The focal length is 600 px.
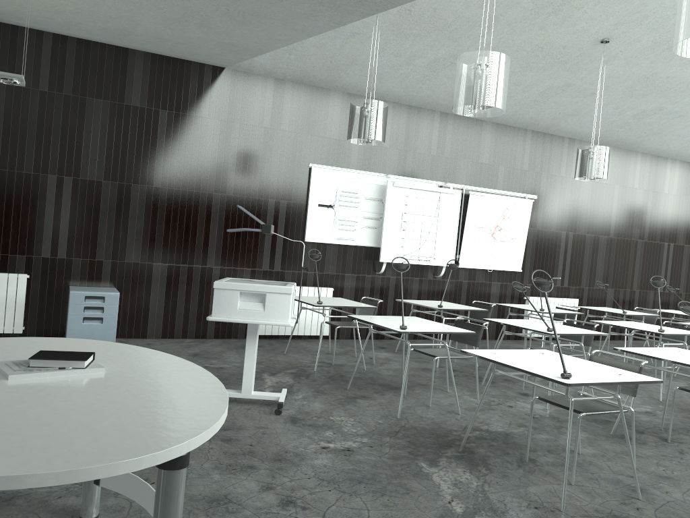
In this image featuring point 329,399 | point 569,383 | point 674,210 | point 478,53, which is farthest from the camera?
point 674,210

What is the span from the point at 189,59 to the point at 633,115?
6386 millimetres

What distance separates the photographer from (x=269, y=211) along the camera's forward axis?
7.43m

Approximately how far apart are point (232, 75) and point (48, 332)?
11.8ft

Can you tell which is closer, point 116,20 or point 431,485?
point 431,485

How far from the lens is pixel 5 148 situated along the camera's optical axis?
244 inches

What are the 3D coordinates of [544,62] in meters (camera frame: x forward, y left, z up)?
(7.37, -2.46, 2.42)

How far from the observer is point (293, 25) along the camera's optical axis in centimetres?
432

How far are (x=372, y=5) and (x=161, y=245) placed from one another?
14.2 ft

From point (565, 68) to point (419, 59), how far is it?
6.28 ft

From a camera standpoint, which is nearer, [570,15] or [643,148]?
[570,15]

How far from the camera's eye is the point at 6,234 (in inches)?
245

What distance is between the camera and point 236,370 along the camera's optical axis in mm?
5624

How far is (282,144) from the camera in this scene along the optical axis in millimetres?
7479

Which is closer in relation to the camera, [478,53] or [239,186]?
[478,53]

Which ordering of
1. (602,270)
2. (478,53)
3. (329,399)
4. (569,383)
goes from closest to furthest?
1. (569,383)
2. (478,53)
3. (329,399)
4. (602,270)

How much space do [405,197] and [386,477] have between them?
5171 millimetres

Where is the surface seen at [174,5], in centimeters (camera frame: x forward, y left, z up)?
(425, 121, 180)

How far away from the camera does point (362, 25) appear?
257 inches

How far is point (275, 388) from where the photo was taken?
5.07 meters

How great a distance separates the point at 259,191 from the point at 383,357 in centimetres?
252

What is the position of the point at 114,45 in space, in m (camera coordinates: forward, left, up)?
(6.63, 2.55, 2.37)

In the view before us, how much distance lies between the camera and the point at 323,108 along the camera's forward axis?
7.70 m
